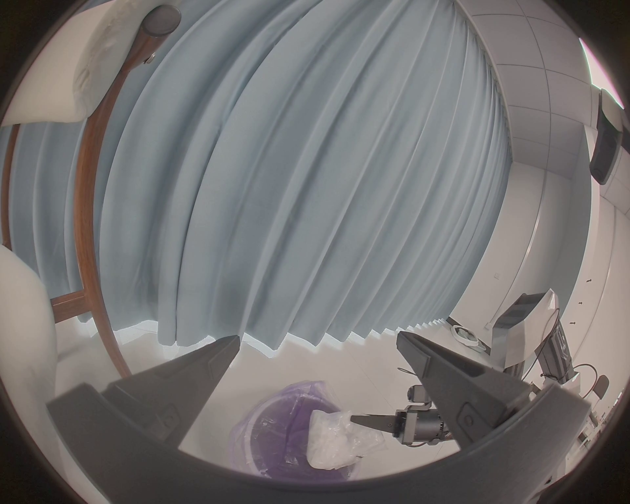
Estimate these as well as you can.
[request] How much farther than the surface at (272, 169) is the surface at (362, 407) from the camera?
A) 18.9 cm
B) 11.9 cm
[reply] B
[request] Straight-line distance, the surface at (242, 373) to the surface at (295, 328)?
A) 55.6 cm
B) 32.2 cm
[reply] B
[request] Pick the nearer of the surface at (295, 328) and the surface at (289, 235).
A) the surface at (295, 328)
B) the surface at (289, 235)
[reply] B
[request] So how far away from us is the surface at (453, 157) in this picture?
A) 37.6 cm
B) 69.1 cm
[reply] B
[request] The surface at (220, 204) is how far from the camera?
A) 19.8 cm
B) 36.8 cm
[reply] B
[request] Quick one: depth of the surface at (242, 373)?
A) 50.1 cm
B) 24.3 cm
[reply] A
